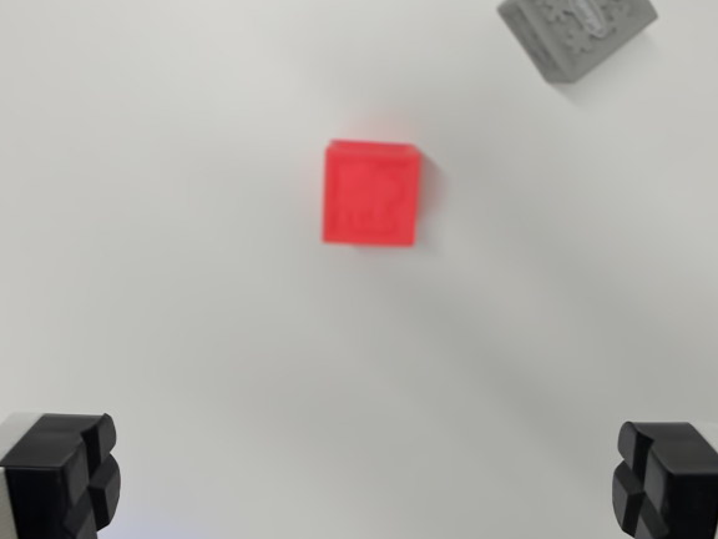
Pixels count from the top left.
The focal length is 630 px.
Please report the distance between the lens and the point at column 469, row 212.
40.6 cm.
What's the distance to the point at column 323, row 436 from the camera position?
45.5 cm.
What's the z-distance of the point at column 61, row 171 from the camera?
40.7 cm.
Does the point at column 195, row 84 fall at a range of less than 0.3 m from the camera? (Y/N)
N.
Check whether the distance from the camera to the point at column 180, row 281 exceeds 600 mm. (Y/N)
N.
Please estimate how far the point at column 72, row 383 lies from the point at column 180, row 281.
11.0 cm.
